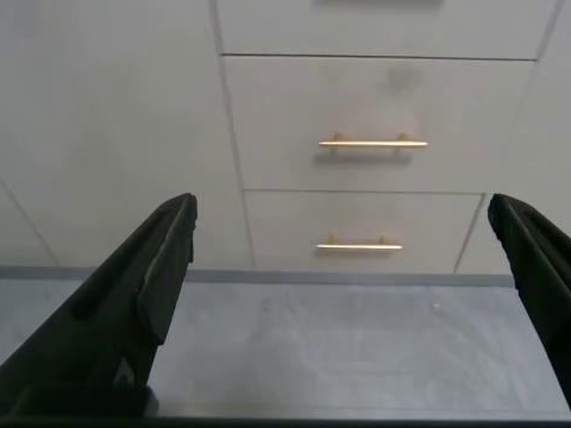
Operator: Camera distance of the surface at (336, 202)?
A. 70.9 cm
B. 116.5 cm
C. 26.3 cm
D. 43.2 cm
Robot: A
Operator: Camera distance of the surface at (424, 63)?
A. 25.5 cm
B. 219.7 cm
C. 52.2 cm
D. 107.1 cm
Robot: C
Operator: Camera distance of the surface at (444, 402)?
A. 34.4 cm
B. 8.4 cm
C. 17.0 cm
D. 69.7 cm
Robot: D
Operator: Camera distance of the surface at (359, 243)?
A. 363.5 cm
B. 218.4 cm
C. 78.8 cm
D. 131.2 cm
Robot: C
